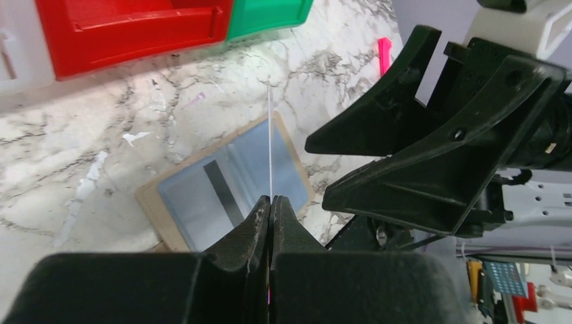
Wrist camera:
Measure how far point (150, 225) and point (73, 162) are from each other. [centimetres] 6.1 centimetres
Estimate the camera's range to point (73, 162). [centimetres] 17.0 centimetres
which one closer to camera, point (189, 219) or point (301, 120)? point (189, 219)
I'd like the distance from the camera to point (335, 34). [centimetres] 42.0 centimetres
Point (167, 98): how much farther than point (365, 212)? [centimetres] 4.1 centimetres
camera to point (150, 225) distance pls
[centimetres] 19.8 centimetres
